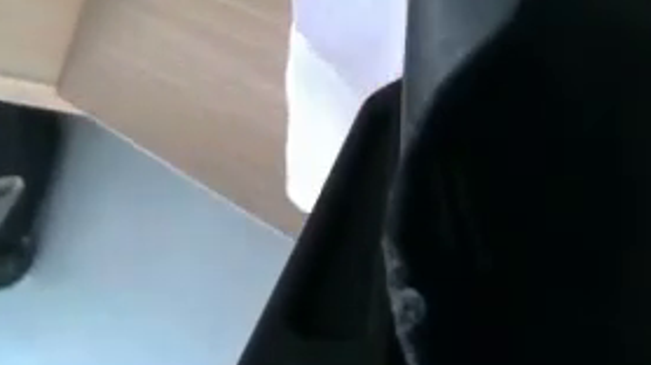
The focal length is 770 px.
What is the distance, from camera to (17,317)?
1776 millimetres

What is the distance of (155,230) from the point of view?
156.0cm

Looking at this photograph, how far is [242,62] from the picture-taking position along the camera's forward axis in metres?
0.545

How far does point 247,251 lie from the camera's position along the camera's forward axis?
141.9 cm

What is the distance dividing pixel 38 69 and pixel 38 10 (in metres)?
0.049

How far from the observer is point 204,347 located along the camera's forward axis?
1451mm

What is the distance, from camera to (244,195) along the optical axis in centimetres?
52.9

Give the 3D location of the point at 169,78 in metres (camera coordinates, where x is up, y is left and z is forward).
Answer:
(0.078, 0.111, 0.590)

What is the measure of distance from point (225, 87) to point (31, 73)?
20.4 centimetres

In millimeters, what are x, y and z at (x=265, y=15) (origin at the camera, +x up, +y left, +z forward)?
(115, 39, 537)

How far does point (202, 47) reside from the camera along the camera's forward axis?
1.878 ft

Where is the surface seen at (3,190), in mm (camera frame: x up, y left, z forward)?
(-12, 623, 1656)

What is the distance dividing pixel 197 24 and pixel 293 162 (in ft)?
0.718

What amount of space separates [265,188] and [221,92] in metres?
0.084

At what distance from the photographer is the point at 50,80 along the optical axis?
68.1 centimetres

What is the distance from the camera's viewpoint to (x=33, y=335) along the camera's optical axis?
173.5 centimetres
